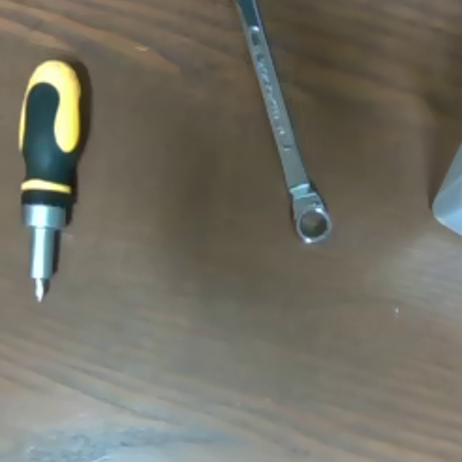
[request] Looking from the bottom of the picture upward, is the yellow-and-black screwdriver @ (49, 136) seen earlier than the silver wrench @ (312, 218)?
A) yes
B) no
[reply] B
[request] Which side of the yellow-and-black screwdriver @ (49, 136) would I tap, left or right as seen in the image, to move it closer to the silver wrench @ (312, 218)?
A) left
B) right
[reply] A
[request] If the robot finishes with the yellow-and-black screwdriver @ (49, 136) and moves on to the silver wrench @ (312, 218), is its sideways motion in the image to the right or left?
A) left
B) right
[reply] B
